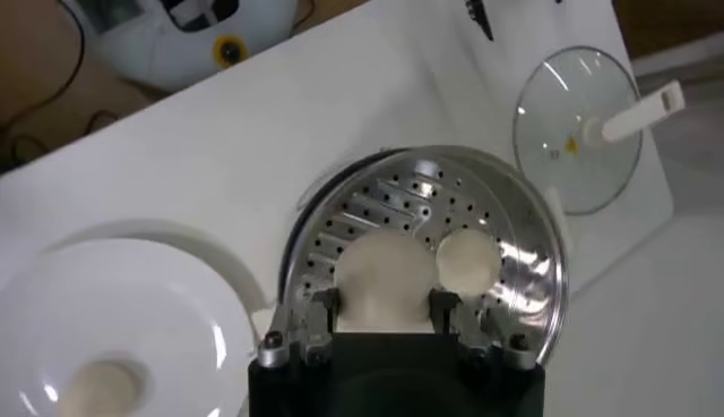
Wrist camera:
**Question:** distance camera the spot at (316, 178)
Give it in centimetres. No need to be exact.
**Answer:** approx. 53 cm

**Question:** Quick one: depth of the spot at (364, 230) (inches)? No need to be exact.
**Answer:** approx. 16 in

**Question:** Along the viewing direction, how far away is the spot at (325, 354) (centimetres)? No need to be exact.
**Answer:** approx. 14 cm

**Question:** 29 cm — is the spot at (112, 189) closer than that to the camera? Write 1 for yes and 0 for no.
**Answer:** 0

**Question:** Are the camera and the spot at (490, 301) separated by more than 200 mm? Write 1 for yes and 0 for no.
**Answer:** 1

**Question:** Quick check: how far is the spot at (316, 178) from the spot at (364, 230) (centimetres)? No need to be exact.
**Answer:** approx. 16 cm

